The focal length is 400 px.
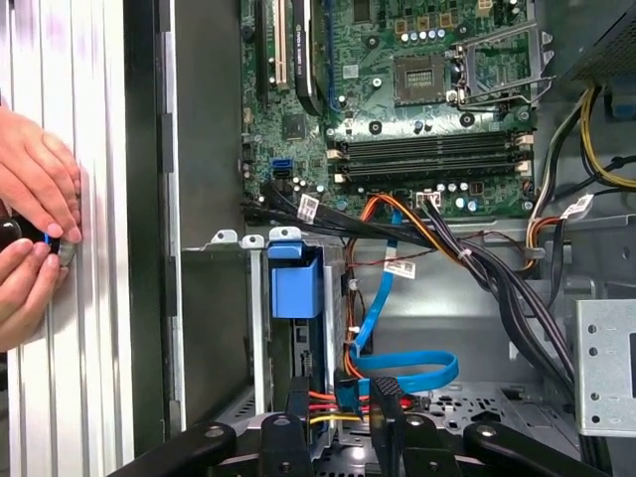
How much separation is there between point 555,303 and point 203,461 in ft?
0.79

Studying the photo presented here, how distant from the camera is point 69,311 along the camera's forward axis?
419 mm

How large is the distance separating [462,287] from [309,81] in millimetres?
211

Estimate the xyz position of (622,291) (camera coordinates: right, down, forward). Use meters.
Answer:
(0.155, 0.025, 0.197)

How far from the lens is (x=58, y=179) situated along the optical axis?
1.313ft

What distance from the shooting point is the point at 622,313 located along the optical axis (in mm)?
172

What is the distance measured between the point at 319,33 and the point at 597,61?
0.623 ft

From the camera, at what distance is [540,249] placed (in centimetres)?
28.2

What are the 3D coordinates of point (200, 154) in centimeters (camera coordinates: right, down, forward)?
(-8.0, -6.2, 27.4)

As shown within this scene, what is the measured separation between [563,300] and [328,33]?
27.6 cm

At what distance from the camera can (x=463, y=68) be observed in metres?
0.32

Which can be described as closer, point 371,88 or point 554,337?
point 554,337

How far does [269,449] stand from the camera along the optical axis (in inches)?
3.75

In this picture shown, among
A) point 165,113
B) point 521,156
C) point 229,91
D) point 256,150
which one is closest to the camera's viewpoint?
point 165,113

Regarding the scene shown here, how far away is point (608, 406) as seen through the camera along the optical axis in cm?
17.3

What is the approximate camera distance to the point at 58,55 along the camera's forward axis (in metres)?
0.43

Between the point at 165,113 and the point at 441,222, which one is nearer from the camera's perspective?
the point at 165,113
